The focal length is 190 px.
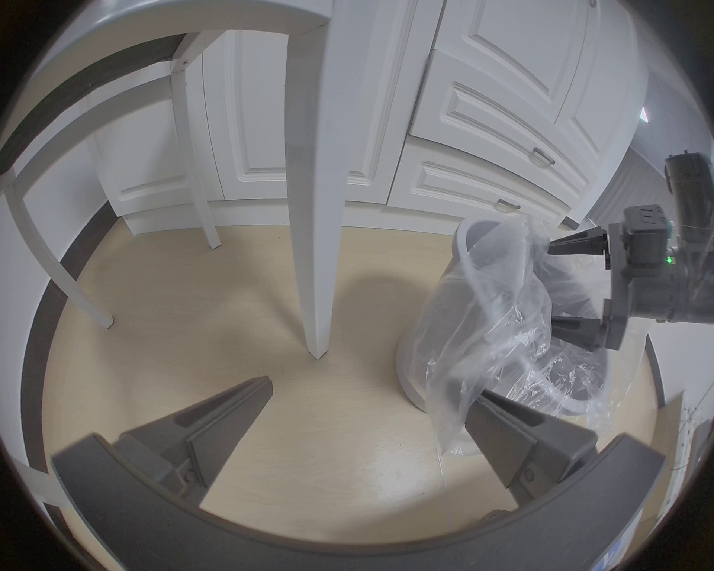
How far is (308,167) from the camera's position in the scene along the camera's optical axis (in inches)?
3.12

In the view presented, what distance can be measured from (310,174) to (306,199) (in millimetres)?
14

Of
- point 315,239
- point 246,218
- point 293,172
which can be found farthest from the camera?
point 246,218

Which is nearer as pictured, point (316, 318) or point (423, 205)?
point (316, 318)

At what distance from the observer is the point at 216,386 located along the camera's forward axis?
240mm

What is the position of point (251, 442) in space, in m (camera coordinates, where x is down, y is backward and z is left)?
(0.222, -0.205, 0.150)

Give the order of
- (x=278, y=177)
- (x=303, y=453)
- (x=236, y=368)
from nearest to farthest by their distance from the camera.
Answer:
(x=303, y=453), (x=236, y=368), (x=278, y=177)

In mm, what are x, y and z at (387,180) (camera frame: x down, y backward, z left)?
(-248, -415, -71)

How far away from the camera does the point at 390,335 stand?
0.349 metres

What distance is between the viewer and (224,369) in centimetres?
25.8

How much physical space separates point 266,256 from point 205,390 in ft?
0.981

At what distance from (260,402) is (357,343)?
256mm

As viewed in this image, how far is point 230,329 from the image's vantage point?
0.301 m

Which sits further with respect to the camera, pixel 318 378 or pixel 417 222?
pixel 417 222

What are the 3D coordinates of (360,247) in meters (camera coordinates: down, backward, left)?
(-0.100, -0.485, -0.010)

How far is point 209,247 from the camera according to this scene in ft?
1.338

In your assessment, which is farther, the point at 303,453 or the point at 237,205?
the point at 237,205

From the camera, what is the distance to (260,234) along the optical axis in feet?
1.509

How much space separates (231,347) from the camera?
283mm

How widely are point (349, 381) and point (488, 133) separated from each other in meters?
0.583

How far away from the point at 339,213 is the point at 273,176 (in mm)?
369

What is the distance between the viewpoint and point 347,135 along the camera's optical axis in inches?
3.01

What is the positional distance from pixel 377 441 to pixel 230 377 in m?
0.247
